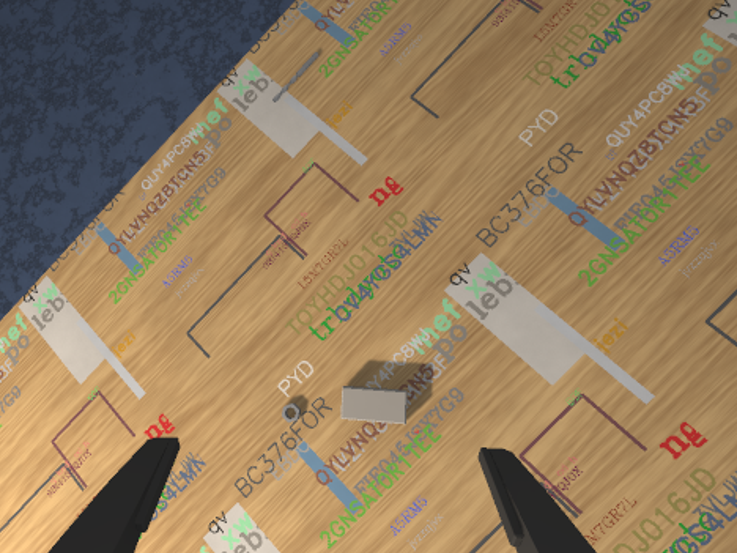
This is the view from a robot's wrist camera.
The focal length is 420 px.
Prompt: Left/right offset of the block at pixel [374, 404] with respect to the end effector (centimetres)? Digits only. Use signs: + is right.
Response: 4.1

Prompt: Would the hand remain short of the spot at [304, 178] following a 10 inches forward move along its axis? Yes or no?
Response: Yes.

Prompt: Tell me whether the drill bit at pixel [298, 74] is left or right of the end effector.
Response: left

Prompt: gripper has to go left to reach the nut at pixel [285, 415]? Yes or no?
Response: Yes.

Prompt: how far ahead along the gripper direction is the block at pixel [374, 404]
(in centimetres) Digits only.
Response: 18.6

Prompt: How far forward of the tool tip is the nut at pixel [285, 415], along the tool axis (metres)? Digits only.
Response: 0.202

